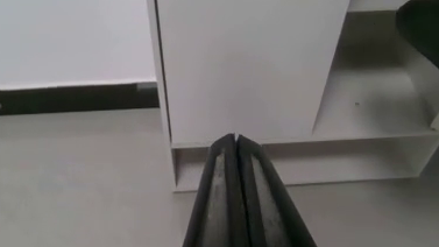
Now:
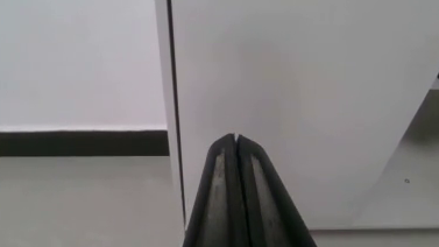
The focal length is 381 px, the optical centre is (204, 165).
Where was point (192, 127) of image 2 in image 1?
[173, 42]
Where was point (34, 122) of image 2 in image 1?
[35, 79]
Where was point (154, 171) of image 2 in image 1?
[143, 119]
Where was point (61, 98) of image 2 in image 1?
[58, 54]
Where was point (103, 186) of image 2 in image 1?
[98, 134]
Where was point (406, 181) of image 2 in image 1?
[355, 104]
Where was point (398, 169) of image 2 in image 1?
[348, 95]
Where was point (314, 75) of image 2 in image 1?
out of view
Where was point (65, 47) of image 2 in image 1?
[62, 5]
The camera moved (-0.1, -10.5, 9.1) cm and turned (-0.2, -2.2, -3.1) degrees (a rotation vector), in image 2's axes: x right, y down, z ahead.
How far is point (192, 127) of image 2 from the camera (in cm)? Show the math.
In image 1: (173, 42)
Lens distortion: small
Corrected for the turn = (173, 42) rotated by (0.2, 2.2, 3.1) degrees = (194, 40)
Parallax in y = 40 - 127 = -87 px
Pixels from centre = 40 - 165 = -125 px
Depth = (focal length · move down - pixels from centre · move ahead) / parallax = (381 · (-10.5) - (-125) · 9.1) / (-87) = (-4000.5 - (-1137.5)) / (-87) = -2863 / (-87) = 32.9 cm
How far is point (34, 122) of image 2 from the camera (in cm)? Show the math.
In image 1: (35, 79)
Lens distortion: small
Corrected for the turn = (35, 79) rotated by (0.2, 2.2, 3.1) degrees = (57, 70)
Parallax in y = 70 - 122 = -52 px
Pixels from centre = 70 - 165 = -95 px
Depth = (focal length · move down - pixels from centre · move ahead) / parallax = (381 · (-10.5) - (-95) · 9.1) / (-52) = (-4000.5 - (-864.5)) / (-52) = -3136 / (-52) = 60.3 cm
